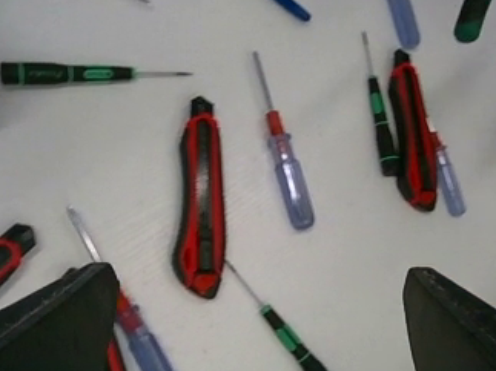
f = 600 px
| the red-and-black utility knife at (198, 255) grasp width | 3.0 cm |
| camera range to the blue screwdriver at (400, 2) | 59.5 cm |
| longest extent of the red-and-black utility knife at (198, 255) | 15.2 cm |
